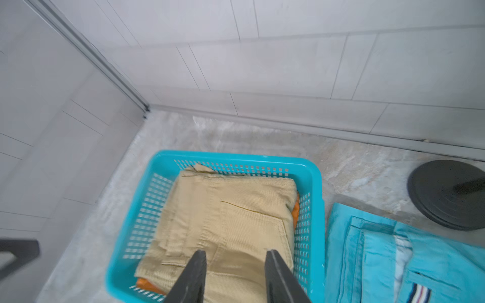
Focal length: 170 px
How much do the fingers need to go left or right to get in line with the turquoise pants at (381,256), in centimeters?
right 21.6 centimeters
Tell me whether the jaws would still fall short of the turquoise pants at (381,256) once pushed 18 centimeters along their axis. Reply YES or NO.
NO
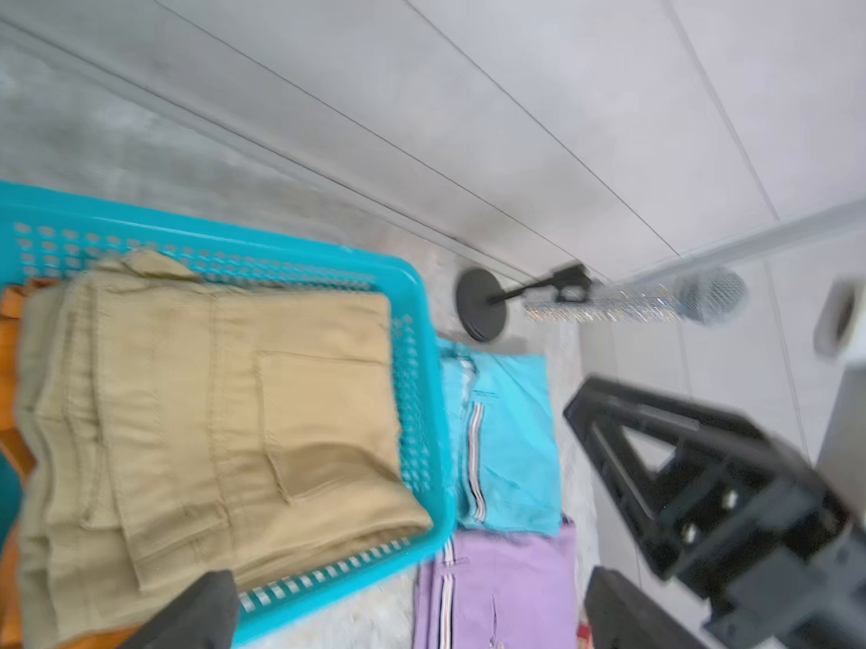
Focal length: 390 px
How much do the fingers need to go left or right to get in line with the orange pants at (1,361), in centimeters?
left 26.3 centimeters
Tell me whether the jaws would still fall short of the orange pants at (1,361) once pushed 6 centimeters along their axis. Reply YES or NO.
YES
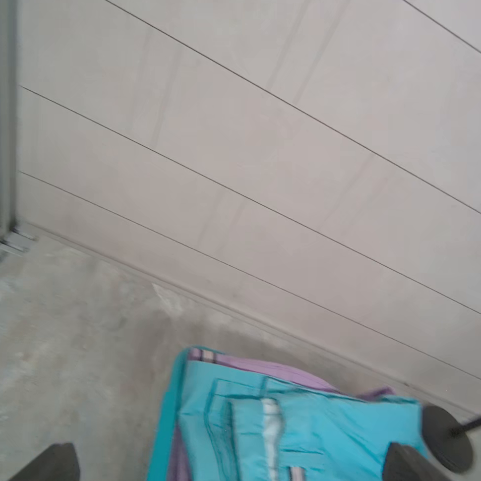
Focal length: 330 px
How much do the fingers need to go left or right to get in line with the turquoise pants at (326,450), in centimeters?
right 9.4 centimeters
Tell me whether the jaws would still fall short of the turquoise pants at (326,450) once pushed 8 centimeters along their axis. Reply YES or NO.
YES
